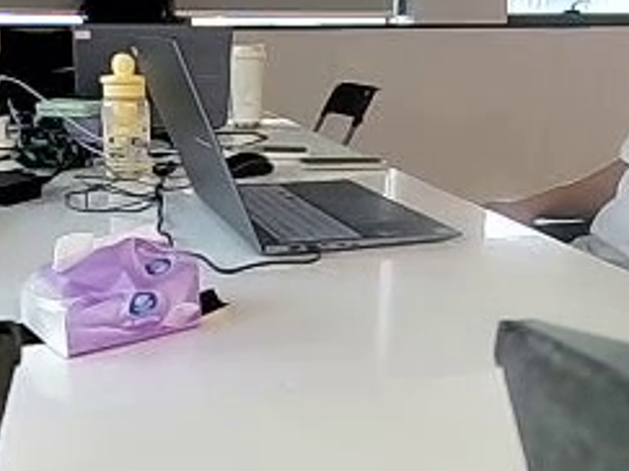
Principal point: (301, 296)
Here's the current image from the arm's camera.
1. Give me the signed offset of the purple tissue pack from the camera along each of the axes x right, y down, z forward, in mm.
(-127, -3, 601)
